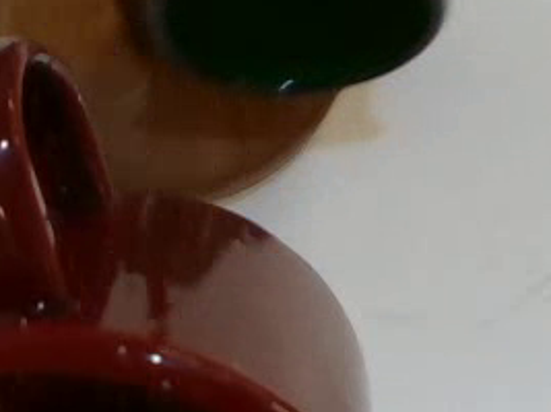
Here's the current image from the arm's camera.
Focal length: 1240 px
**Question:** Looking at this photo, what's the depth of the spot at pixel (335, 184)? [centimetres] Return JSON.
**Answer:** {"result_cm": 48.3}

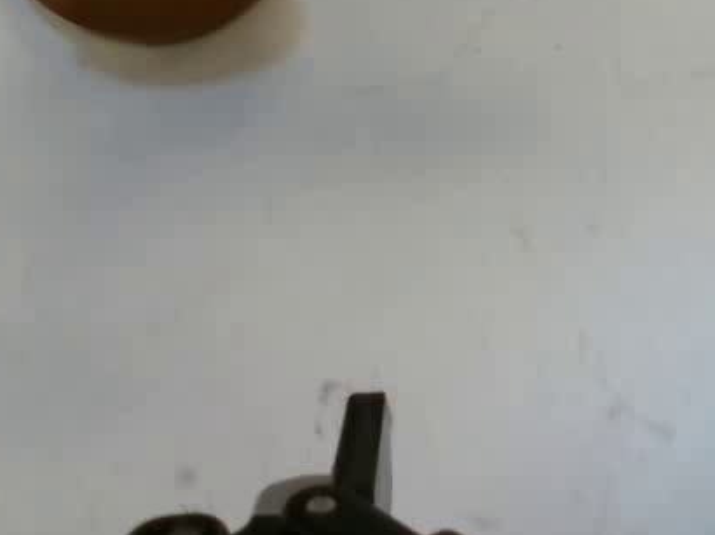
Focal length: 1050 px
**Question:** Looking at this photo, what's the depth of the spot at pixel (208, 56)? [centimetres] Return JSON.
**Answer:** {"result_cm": 51.2}

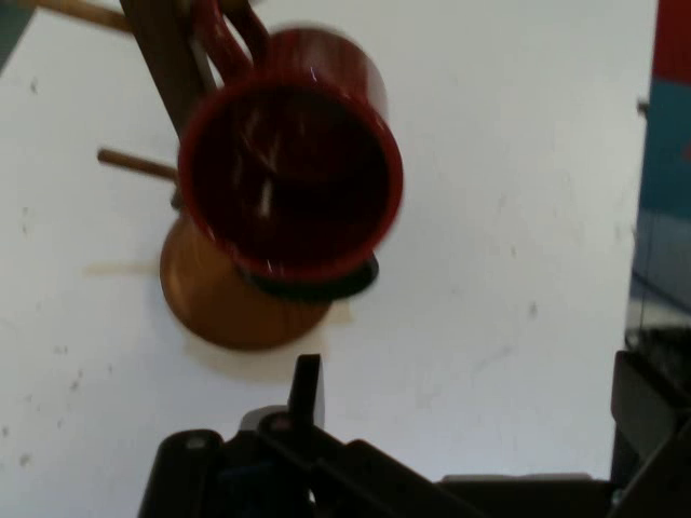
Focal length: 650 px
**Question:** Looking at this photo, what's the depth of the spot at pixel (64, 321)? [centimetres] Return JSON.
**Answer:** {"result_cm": 52.1}

